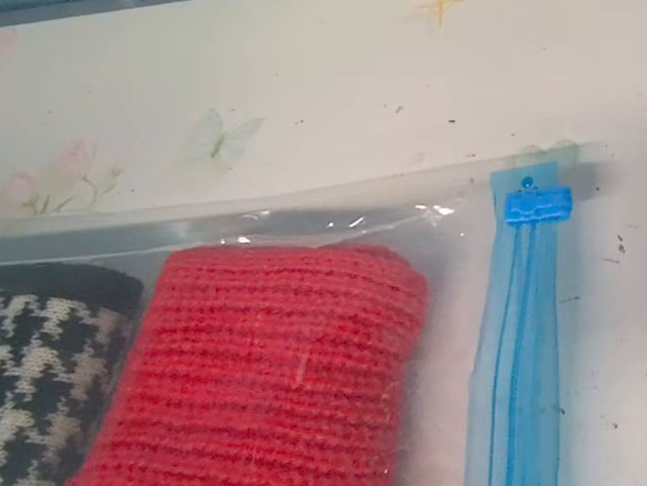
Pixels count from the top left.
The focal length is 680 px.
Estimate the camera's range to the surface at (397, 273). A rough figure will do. Approximately 305 millimetres
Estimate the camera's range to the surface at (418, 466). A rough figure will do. Approximately 304 millimetres
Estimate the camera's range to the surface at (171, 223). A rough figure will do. Approximately 430 millimetres
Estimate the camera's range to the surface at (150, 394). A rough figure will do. Approximately 326 millimetres
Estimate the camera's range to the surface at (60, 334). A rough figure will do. Approximately 370 millimetres
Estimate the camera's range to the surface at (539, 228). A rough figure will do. Approximately 290 millimetres
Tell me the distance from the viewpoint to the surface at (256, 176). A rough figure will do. Approximately 420 millimetres
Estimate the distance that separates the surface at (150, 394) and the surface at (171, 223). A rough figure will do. Approximately 124 millimetres
